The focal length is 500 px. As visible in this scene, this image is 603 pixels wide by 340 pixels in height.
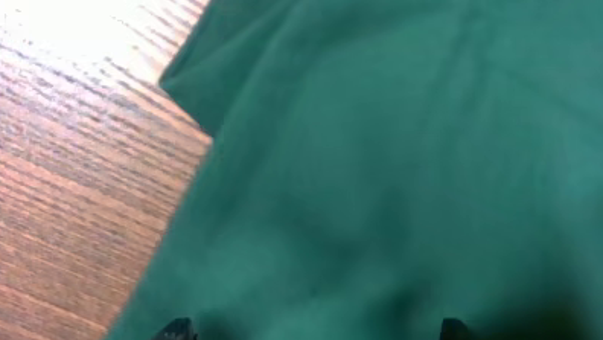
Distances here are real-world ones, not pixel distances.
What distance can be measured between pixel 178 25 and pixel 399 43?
5.6 centimetres

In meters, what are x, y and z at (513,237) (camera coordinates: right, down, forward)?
(0.060, 0.019, 0.138)

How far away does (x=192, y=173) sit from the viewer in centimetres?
12.8

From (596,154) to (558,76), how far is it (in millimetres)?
25

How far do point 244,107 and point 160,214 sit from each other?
35mm

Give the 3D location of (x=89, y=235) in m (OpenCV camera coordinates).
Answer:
(-0.054, 0.017, 0.127)

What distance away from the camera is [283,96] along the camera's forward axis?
12.8 centimetres

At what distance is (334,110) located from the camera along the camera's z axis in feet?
0.42

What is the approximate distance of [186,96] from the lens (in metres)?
0.13

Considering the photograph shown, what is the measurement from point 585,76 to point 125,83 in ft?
0.41

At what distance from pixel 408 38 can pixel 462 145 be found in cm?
3.2

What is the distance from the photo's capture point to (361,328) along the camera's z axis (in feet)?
0.45

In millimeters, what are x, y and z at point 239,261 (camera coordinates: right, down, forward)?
(-16, 24, 131)

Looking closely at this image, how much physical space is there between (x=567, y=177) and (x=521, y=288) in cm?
3.4

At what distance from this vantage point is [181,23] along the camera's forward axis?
0.12 meters

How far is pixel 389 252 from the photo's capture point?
0.13 metres

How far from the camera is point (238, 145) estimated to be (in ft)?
0.42

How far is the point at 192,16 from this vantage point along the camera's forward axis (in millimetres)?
124
